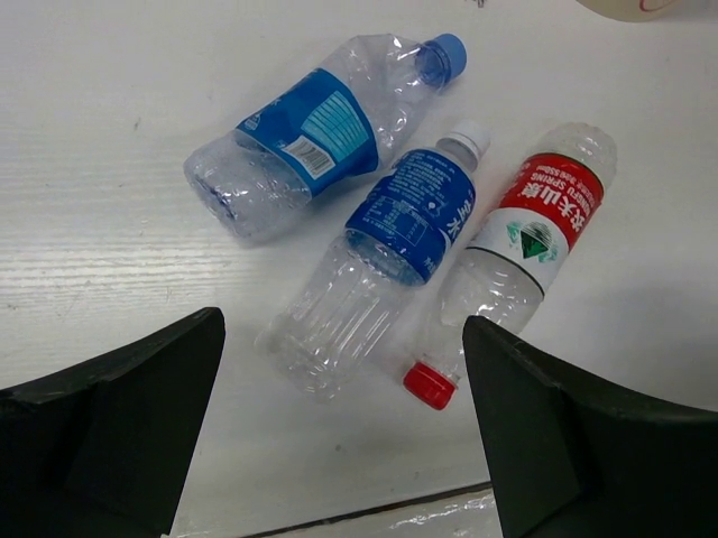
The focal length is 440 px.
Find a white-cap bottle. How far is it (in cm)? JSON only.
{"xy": [393, 247], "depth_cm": 26.0}
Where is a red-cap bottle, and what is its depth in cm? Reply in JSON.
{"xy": [516, 258], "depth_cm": 28.1}
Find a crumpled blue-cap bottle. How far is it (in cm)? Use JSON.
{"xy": [307, 135], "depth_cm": 25.2}
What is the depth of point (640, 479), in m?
0.06
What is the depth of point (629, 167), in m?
0.39
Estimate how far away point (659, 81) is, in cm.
40.2
